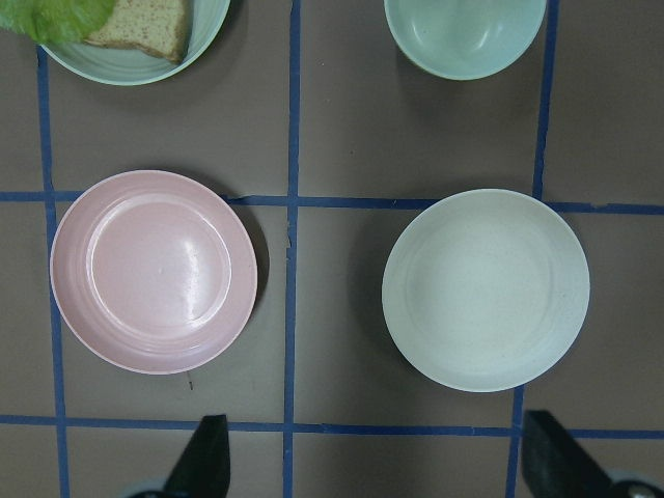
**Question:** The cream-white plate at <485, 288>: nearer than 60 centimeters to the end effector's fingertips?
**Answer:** yes

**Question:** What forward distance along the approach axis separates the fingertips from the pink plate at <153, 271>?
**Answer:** 33.5 centimeters

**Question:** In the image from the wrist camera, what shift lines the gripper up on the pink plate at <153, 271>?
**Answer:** 20.0 centimeters left / 0.1 centimeters up

